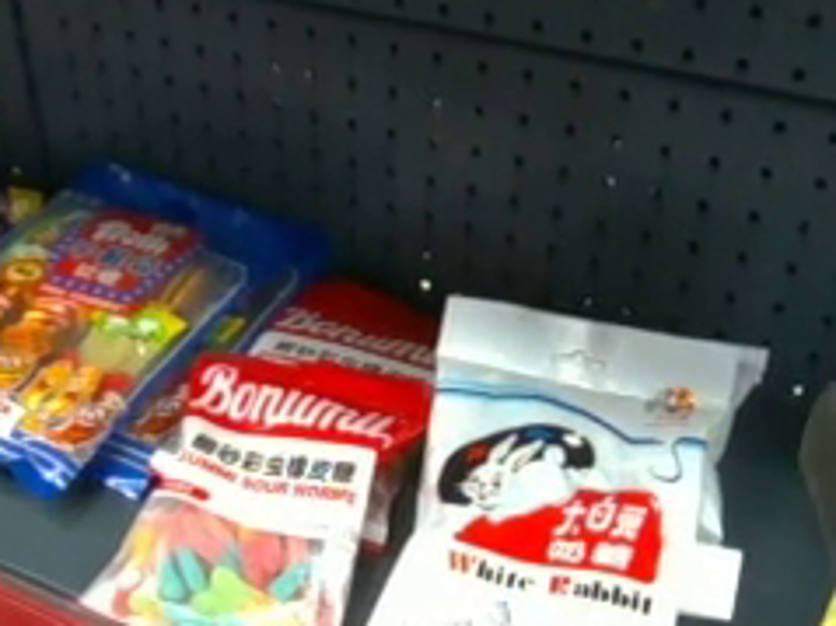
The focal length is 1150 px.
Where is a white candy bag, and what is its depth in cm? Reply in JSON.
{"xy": [561, 557], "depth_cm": 50.0}
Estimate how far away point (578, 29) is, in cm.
54.5
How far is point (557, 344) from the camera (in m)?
0.56
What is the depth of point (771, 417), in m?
0.61
